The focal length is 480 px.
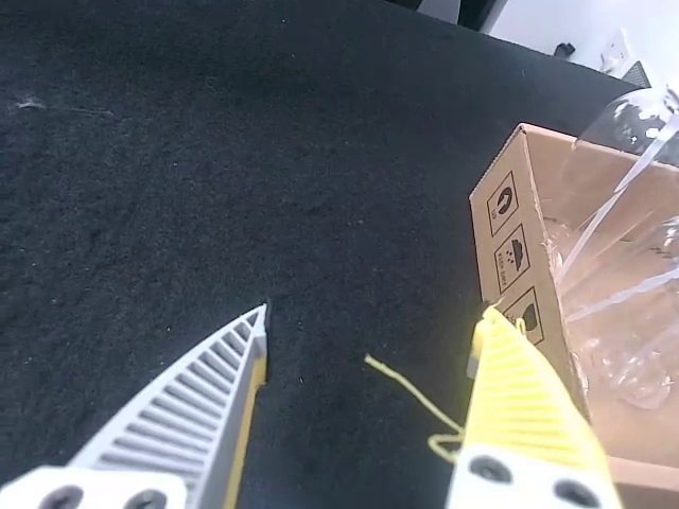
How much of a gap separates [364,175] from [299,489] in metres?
0.159

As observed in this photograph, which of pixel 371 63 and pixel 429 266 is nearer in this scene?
pixel 429 266

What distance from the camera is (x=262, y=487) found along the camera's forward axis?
0.531 feet

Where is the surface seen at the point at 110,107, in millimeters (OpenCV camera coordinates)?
(-112, -73, 253)

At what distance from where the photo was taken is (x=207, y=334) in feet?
0.620

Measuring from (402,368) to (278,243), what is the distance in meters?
0.079

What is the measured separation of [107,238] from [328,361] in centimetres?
10.7

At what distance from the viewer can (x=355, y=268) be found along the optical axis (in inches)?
8.82

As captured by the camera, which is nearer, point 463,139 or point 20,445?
point 20,445

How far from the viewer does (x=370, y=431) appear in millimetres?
181

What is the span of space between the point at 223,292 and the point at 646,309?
208mm

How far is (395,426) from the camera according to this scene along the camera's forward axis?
184 millimetres

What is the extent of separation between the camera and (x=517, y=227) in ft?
0.682

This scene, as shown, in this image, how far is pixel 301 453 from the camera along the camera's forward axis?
17.1 cm

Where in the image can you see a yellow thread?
(415, 390)

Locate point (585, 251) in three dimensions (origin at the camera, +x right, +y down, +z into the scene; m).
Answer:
(0.138, 0.002, 0.259)

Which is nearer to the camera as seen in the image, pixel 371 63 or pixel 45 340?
pixel 45 340

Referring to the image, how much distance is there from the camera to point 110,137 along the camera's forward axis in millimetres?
240
